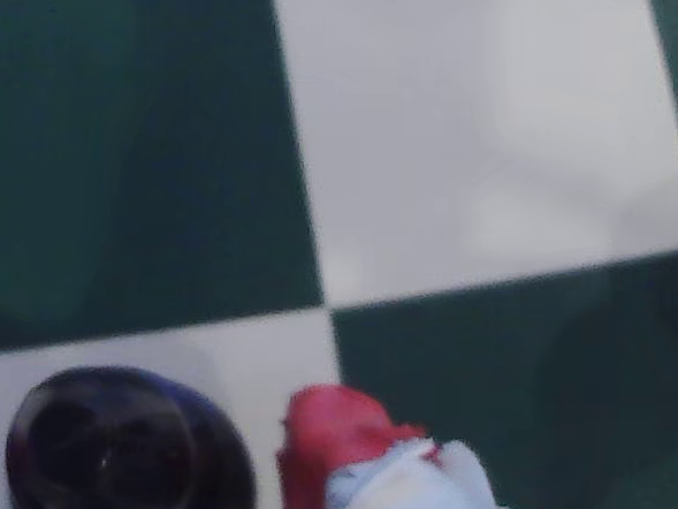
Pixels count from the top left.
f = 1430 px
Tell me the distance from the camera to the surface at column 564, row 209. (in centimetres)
13.1 cm.

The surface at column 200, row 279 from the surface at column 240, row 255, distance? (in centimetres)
0.4 cm.

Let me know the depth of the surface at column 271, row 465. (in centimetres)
12.4 cm.

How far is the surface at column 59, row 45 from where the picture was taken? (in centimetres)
13.3 cm.

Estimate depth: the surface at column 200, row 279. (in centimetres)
12.8 cm.

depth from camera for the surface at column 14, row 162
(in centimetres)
13.0 cm.

